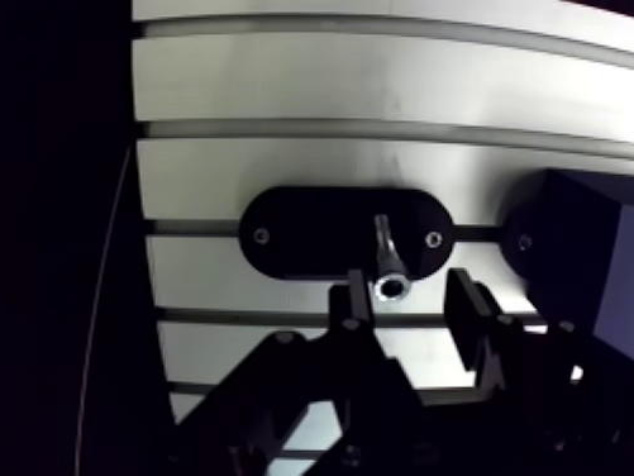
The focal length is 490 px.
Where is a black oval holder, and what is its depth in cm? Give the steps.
Location: (294, 234)
Edges: (238, 233), (453, 233)
Apparent size = 453 - 238 = 215 px
Real size ~ 10.3 cm
Depth = focal length * real size / apparent size = 490 * 10.3 / 215 = 23.5 cm
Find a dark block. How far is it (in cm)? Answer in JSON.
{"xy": [624, 272], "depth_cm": 17.2}
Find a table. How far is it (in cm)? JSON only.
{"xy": [422, 90], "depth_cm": 21.7}
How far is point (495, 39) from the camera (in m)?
0.214
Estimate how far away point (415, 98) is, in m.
0.218
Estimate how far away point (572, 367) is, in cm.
12.2
